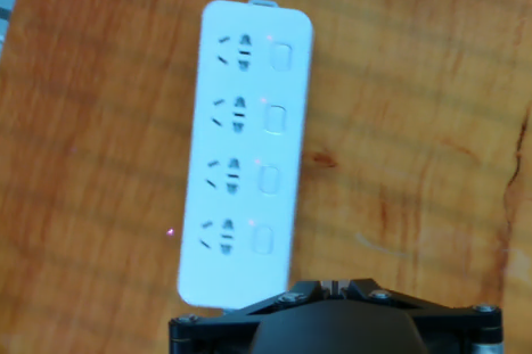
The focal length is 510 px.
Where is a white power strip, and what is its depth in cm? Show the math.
Pixel: (258, 35)
Endpoints: (191, 149), (299, 159)
Size in pixels = sqrt((299 - 191)^2 + (159 - 149)^2) = 108 px
True size: about 7.4 cm
Depth = focal length * true size / size in pixels = 510 * 7.4 / 108 = 34.9 cm
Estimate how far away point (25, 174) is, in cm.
38.3
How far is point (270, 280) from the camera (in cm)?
36.1
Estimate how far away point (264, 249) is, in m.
0.36
